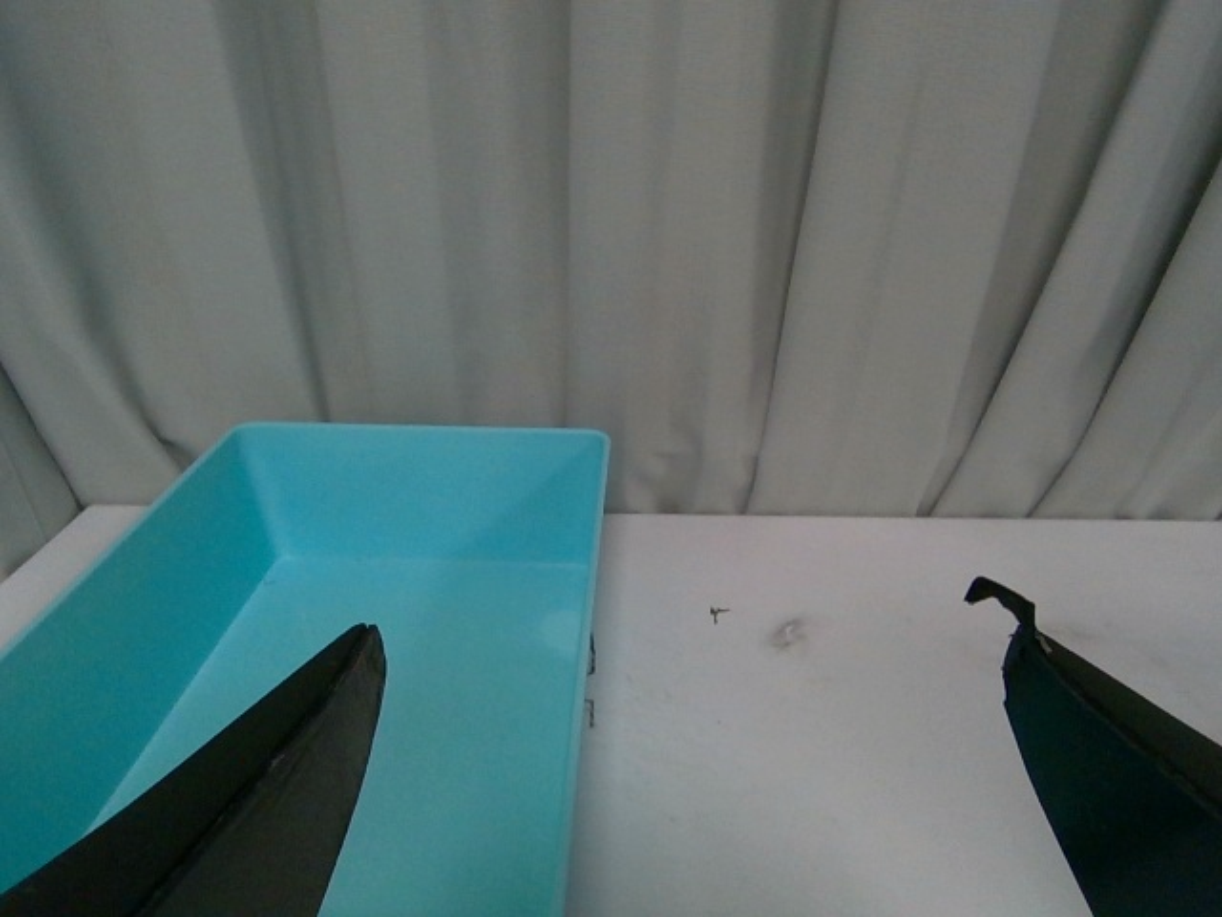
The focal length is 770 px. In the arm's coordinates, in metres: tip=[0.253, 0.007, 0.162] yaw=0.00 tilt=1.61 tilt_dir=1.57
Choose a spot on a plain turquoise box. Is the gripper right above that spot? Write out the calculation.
Plain turquoise box: pixel (180, 639)
Going straight down, the gripper lands: below the picture
Gap right in the picture ≈ -0.244 m
Gap up in the picture ≈ 0.250 m
Picture right, in the arm's axes = (cos(yaw), sin(yaw)) = (cos(0.00), sin(0.00)) = (1.000, 0.000)
Picture up, in the arm's axes = (-sin(yaw), cos(yaw)) = (0.000, 1.000)
Move = gap right * picture right + gap up * picture up = -0.244 * (1.000, 0.000) + 0.250 * (0.000, 1.000) = (-0.244, 0.250) m
Target = tip + move = (0.253, 0.007) + (-0.244, 0.250) = (0.009, 0.257) m
Distance to move = sqrt((-0.244)^2 + 0.250^2) = 0.349 m
Lined up (within 0.02 m)? 0.349 >= 0.02, so no
